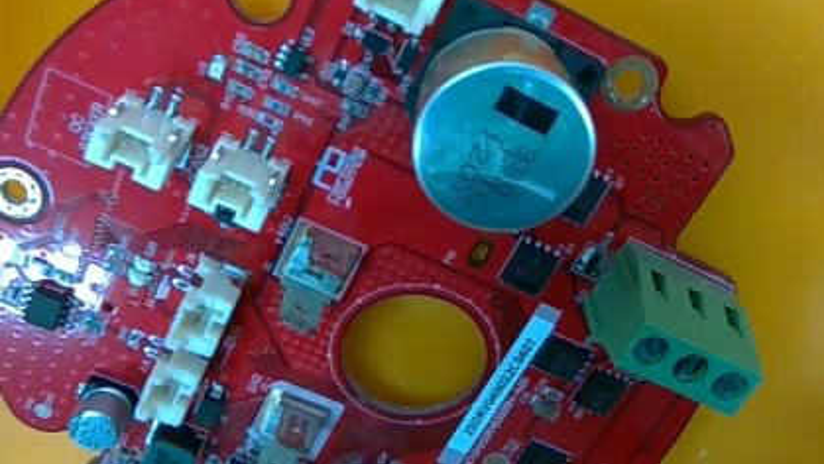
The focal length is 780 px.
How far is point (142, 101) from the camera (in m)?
0.08
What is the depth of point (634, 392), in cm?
10.0
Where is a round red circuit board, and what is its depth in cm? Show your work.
Location: (376, 252)
Edges: (73, 442), (659, 59)
Apparent size = √((659 - 73)² + (442 - 59)²) = 700 px
Real size ≈ 8.3 cm
Distance from the camera = focal length × real size / apparent size = 780 × 8.3 / 700 = 9.2 cm
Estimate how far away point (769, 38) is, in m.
0.09
